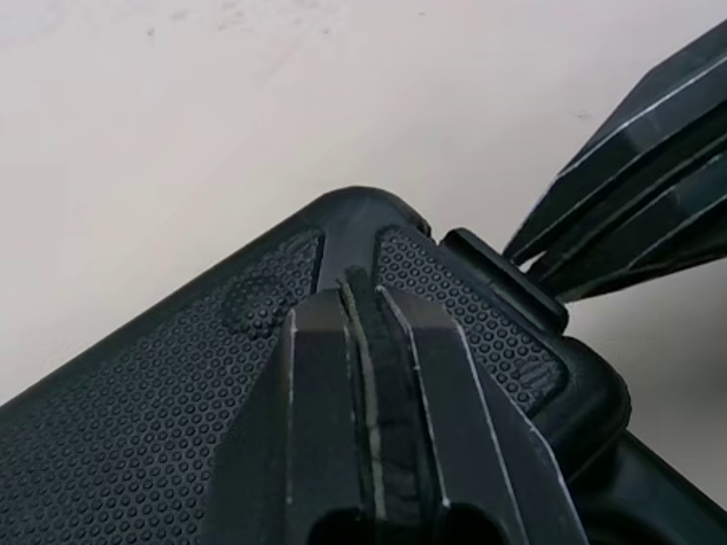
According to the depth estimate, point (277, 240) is 0.128 m from the camera.
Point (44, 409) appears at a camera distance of 0.116 m.
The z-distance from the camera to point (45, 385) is 0.119 m.
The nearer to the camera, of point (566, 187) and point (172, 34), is point (566, 187).
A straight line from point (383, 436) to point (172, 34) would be 0.265 m long.
